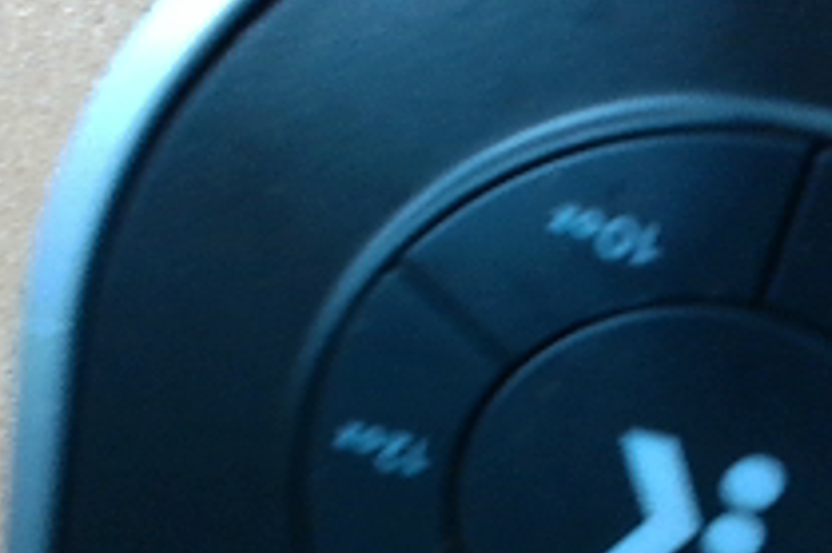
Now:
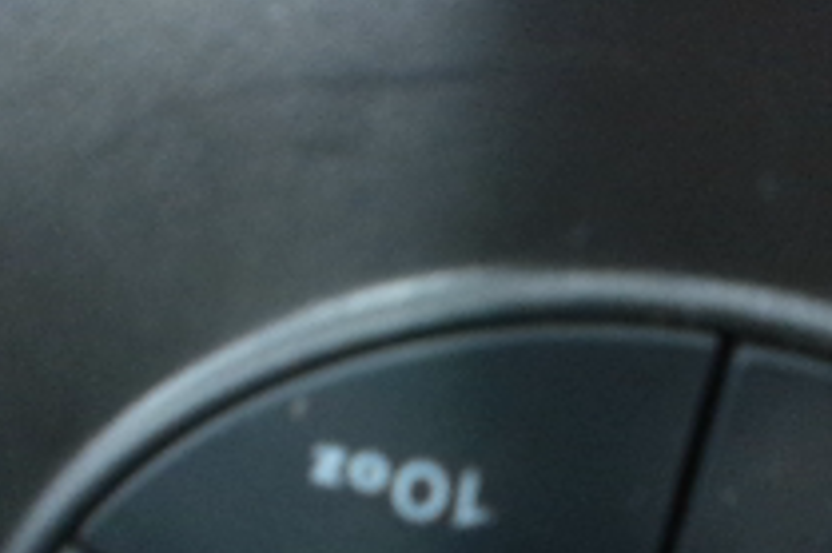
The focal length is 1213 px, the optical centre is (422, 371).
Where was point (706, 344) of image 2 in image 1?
[802, 147]
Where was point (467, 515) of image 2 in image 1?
[643, 256]
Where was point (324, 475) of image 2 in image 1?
[555, 226]
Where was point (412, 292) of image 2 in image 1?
[632, 108]
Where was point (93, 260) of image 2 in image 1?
[441, 82]
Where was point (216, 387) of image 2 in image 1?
[504, 166]
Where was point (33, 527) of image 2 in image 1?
[375, 255]
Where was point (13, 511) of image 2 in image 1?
[364, 244]
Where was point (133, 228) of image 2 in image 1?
[468, 63]
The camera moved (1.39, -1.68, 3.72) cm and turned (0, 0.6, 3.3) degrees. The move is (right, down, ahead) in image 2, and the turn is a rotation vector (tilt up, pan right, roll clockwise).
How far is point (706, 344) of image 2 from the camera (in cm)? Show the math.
In image 1: (802, 147)
Lens distortion: small
With the camera's turn undone = (802, 147) rotated by (0, -0.6, -3.3) degrees = (775, 127)
Disparity in y = 127 - 344 = -217 px
Pixels from centre = 127 - 371 = -244 px
Depth = (focal length × move down - pixels from centre × move ahead) / disparity = (1213 × (-1.68) - (-244) × 3.72) / (-217) = (-2037.84 - (-907.68)) / (-217) = -1130.16 / (-217) = 5.2 cm
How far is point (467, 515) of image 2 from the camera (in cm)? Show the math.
In image 1: (643, 256)
Lens distortion: small
With the camera's turn undone = (643, 256) rotated by (0, -0.6, -3.3) degrees = (623, 244)
Disparity in y = 244 - 515 = -271 px
Pixels from centre = 244 - 371 = -127 px
Depth = (focal length × move down - pixels from centre × move ahead) / disparity = (1213 × (-1.68) - (-127) × 3.72) / (-271) = (-2037.84 - (-472.44)) / (-271) = -1565.4 / (-271) = 5.8 cm
